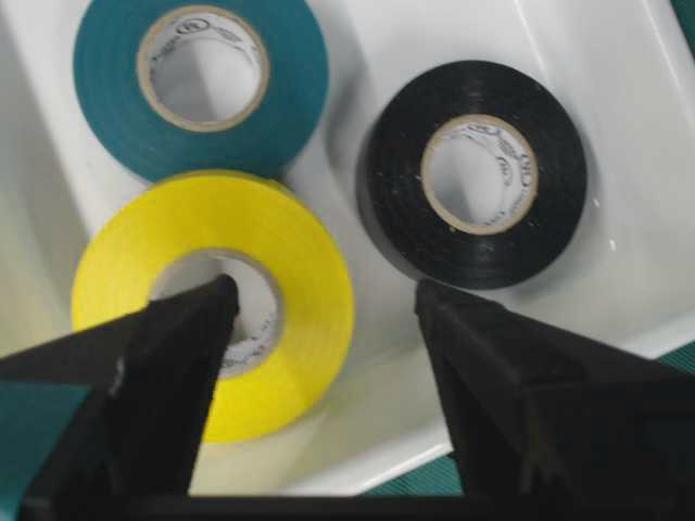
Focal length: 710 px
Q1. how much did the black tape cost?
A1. i can't tell the price of the tape from a photo.

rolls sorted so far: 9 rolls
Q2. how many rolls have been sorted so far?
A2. 9 rolls

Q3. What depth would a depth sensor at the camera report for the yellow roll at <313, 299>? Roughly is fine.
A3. About 196 mm

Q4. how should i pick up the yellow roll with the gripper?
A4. pinch it gently by its ring wall

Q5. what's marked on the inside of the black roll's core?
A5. dark printed lettering and logos

